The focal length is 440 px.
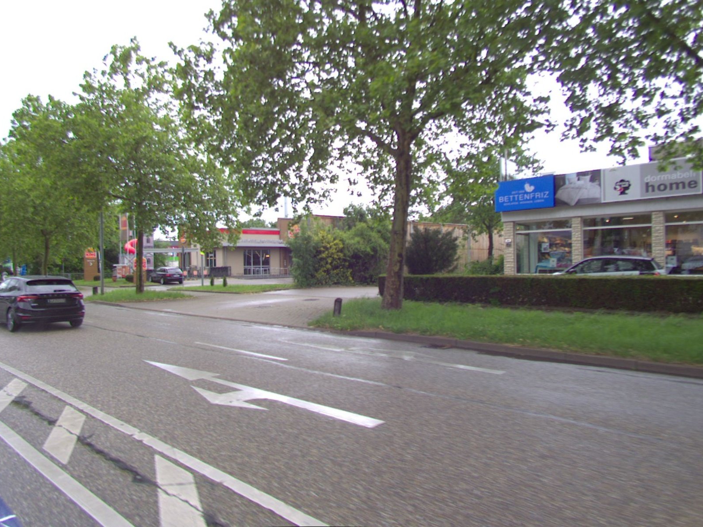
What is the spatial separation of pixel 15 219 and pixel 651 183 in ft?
131

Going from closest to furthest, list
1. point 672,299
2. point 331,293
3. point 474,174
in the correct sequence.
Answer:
point 672,299 < point 474,174 < point 331,293

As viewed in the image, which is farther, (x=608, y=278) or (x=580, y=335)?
(x=608, y=278)

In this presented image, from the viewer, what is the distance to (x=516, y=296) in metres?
14.5

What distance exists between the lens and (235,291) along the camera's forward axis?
24792 mm

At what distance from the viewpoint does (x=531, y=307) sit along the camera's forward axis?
46.4 feet

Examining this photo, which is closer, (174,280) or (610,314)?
(610,314)

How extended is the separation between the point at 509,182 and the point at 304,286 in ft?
41.3

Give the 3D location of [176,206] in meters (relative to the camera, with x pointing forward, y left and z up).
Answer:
(20.64, 8.46, 2.69)

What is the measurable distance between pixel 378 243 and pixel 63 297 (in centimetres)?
2133

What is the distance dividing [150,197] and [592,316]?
1747cm

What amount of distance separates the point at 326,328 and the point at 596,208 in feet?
49.8

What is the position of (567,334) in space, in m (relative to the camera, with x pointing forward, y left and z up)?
(8.60, -4.04, -1.30)

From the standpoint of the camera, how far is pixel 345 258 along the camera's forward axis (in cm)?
2872

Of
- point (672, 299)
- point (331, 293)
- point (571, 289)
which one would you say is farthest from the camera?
point (331, 293)

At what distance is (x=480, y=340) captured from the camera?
350 inches

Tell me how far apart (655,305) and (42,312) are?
15604 millimetres

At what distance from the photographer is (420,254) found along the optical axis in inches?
1501

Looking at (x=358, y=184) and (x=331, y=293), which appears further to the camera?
(x=331, y=293)

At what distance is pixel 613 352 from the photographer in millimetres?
7639

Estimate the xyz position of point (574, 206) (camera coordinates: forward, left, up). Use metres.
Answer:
(20.98, -10.20, 2.54)

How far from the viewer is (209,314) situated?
629 inches

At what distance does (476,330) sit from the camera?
925cm
